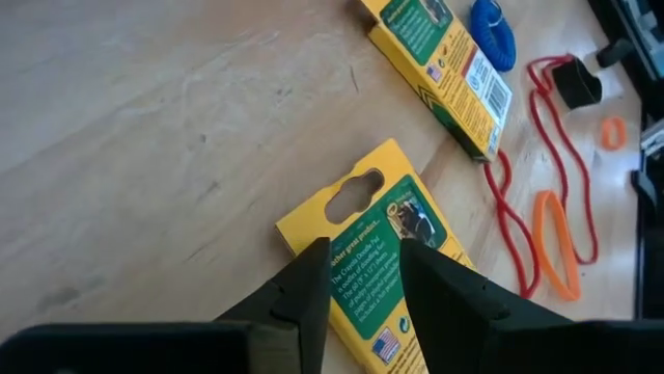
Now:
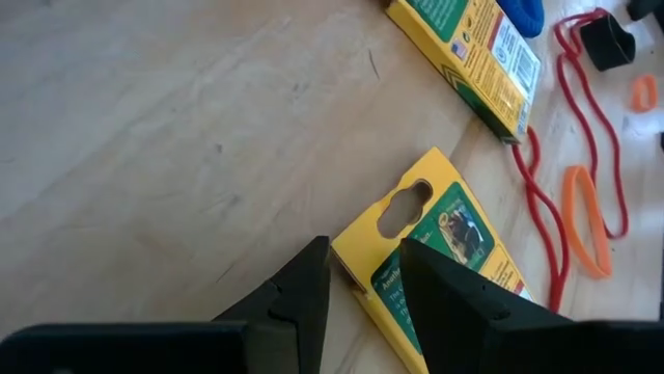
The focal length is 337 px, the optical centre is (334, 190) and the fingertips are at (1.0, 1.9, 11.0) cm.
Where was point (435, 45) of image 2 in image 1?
[411, 66]
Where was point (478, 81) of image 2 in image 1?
[452, 102]
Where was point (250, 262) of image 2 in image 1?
[222, 245]
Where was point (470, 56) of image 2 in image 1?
[444, 80]
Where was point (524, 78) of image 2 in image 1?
[496, 105]
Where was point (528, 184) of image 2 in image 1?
[499, 202]
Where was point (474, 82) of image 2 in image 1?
[448, 103]
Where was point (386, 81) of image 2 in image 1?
[365, 95]
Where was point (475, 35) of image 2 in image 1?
[450, 63]
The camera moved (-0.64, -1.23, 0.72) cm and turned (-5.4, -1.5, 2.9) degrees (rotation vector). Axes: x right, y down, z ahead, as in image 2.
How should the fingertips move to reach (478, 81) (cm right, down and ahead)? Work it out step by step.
Match in image 1: (452, 102)
Lens distortion: small
With the camera's turn undone = (452, 102) rotated by (5.4, 1.5, -2.9) degrees = (460, 60)
Shift in y = 60 − 81 = -21 px
Pixels from centre = 60 − 190 = -130 px
Depth = (focal length × move down − pixels from centre × move ahead) / shift = (337 × (-1.23) − (-130) × 0.72) / (-21) = (-414.51 − (-93.6)) / (-21) = -320.91 / (-21) = 15.3 cm
Right of the camera = (x − centre x) × depth / focal length = (478 − 334) × 15.3 / 337 = 6.5 cm
Down from the camera = (y − centre y) × depth / focal length = (81 − 190) × 15.3 / 337 = -4.9 cm
Offset = (right, down, depth) − fingertips = (6.5, -4.9, 15.3) − (1.0, 1.9, 11.0) = (5.5, -6.8, 4.3) cm
Between the fingers? no
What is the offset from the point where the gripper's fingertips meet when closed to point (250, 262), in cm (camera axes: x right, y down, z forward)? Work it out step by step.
Match in image 1: (222, 245)
Lens distortion: small
With the camera's turn undone = (222, 245) rotated by (5.4, 1.5, -2.9) degrees = (235, 218)
Shift in y = 218 − 262 = -44 px
Pixels from centre = 218 − 190 = 28 px
Depth = (focal length × move down − pixels from centre × move ahead) / shift = (337 × (-1.23) − 28 × 0.72) / (-44) = (-414.51 − 20.16) / (-44) = -434.67 / (-44) = 9.9 cm
Right of the camera = (x − centre x) × depth / focal length = (250 − 334) × 9.9 / 337 = -2.5 cm
Down from the camera = (y − centre y) × depth / focal length = (262 − 190) × 9.9 / 337 = 2.1 cm
Offset = (right, down, depth) − fingertips = (-2.5, 2.1, 9.9) − (1.0, 1.9, 11.0) = (-3.5, 0.2, -1.1) cm
Between the fingers? maybe
